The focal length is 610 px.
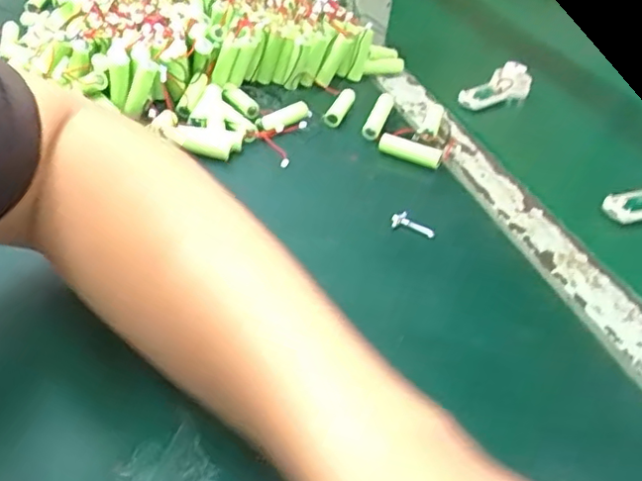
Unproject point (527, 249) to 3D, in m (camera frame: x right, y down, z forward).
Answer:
(0.140, 0.006, 0.414)

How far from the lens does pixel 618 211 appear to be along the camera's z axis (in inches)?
18.30

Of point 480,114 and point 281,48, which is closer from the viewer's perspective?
point 281,48

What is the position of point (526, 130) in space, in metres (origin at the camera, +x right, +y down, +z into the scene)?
(0.357, -0.192, 1.061)

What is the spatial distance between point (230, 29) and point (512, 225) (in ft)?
0.985

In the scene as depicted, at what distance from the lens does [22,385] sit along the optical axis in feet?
0.946

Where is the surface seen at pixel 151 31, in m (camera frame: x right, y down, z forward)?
(-0.141, -0.174, 0.506)

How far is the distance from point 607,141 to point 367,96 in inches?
24.85

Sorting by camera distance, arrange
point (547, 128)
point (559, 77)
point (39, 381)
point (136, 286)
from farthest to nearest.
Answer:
point (547, 128), point (559, 77), point (39, 381), point (136, 286)

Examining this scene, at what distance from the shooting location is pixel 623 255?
0.630m

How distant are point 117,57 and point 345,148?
0.192 meters

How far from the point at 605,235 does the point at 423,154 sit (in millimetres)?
248

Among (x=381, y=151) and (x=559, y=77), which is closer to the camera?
(x=381, y=151)

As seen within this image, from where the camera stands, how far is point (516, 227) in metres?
0.435

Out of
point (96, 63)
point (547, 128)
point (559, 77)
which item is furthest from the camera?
point (547, 128)

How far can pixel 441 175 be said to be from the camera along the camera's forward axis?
0.488m

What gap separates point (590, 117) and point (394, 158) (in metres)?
0.634

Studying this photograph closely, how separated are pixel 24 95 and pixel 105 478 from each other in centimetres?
16.6

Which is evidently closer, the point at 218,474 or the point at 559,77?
the point at 218,474

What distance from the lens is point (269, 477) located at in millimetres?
261

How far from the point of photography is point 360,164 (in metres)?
0.496

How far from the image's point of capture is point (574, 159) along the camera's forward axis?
1.095 metres

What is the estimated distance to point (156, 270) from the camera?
0.813 feet
